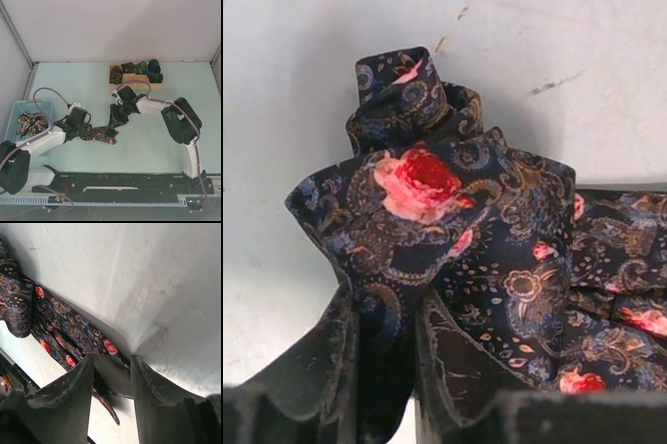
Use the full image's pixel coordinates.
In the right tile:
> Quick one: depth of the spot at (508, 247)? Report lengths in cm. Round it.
14 centimetres from the camera.
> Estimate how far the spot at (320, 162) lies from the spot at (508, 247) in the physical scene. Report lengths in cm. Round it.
~6 centimetres
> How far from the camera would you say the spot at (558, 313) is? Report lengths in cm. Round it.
It's 15 centimetres away.
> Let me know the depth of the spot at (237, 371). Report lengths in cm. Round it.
17 centimetres.
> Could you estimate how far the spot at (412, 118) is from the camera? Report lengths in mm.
Roughly 139 millimetres from the viewpoint.
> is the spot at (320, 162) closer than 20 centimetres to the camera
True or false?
true
